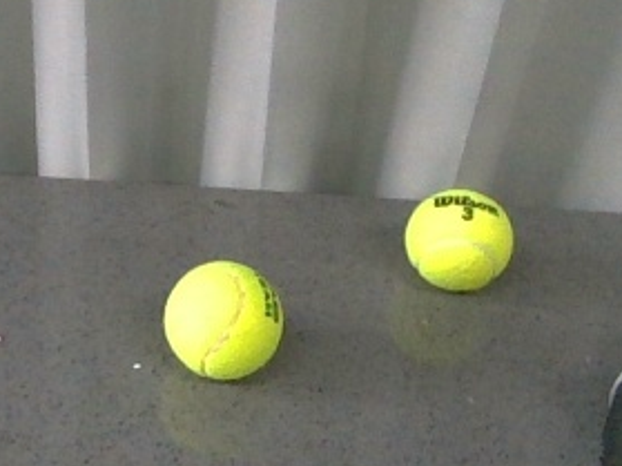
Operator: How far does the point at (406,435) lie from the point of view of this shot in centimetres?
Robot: 50.2 centimetres
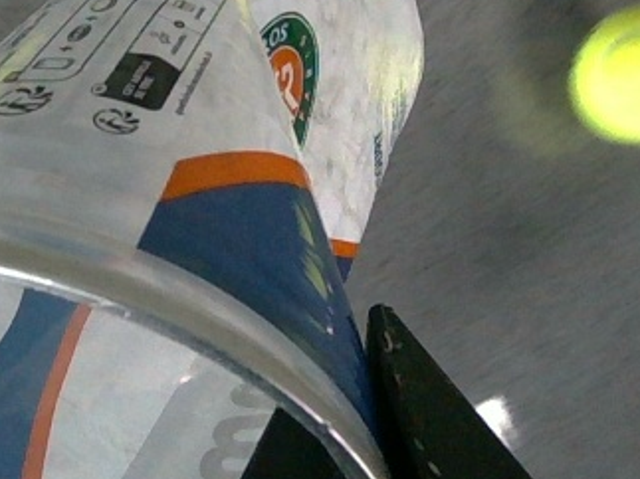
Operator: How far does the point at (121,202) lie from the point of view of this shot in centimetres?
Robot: 7.0 centimetres
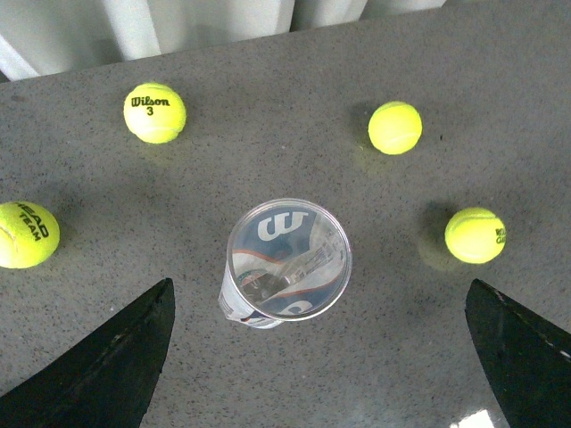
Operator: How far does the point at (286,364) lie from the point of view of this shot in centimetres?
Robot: 38.7 centimetres
